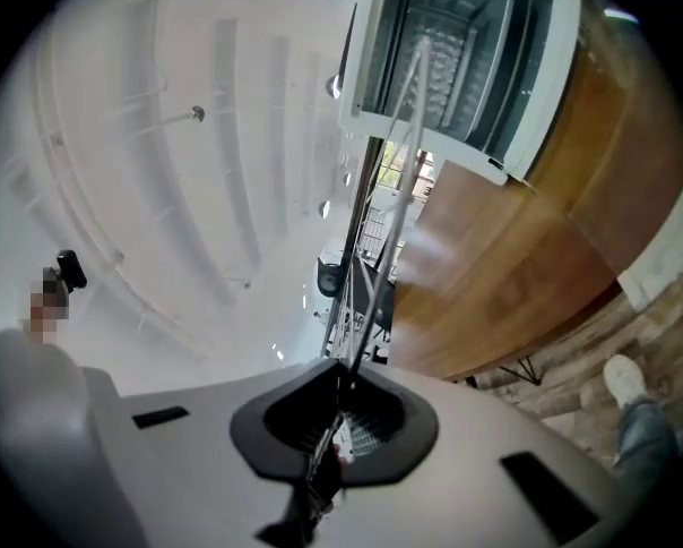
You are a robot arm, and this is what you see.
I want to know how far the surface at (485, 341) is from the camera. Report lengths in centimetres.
18.1 cm

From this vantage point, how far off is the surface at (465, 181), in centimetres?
32.7 cm

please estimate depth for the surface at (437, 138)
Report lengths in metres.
0.170 m

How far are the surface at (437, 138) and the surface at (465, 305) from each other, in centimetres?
25.5 cm

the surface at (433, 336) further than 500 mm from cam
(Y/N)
N

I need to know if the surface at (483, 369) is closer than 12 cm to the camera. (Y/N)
N

